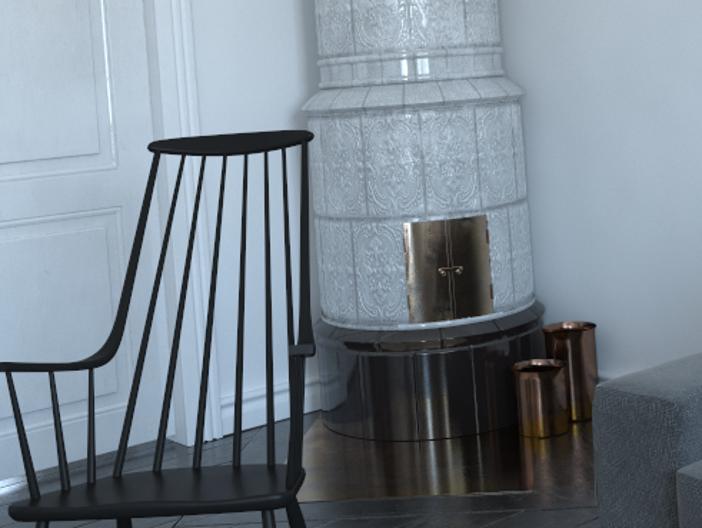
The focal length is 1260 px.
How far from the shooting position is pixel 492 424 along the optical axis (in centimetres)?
396

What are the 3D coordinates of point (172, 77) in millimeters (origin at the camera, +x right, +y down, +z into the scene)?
(-563, -588, 4016)

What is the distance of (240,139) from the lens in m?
2.98

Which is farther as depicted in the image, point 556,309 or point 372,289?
point 556,309

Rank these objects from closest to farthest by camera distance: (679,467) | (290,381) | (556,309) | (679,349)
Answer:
(679,467)
(290,381)
(679,349)
(556,309)

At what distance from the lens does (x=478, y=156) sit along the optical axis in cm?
389

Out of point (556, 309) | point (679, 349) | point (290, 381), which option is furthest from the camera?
point (556, 309)

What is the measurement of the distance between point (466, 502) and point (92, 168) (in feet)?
5.11

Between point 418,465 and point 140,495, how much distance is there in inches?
56.2

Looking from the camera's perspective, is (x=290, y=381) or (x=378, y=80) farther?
(x=378, y=80)

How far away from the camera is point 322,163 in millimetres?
4033

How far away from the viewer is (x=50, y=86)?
12.8 feet

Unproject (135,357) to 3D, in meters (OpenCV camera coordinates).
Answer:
(-0.67, 0.28, 4.12)

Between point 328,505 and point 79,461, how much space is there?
3.36ft

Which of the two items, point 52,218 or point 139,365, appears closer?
point 139,365

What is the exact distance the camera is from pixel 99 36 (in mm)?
3964

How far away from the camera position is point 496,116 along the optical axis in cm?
392

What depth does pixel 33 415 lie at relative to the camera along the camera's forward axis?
3.96 m

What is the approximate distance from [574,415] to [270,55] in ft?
5.06

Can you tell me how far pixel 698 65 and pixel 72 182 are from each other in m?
1.92

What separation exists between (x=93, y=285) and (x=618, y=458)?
2065 mm

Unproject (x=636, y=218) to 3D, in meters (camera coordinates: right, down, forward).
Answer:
(0.88, -0.14, 3.86)

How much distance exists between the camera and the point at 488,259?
3936 mm
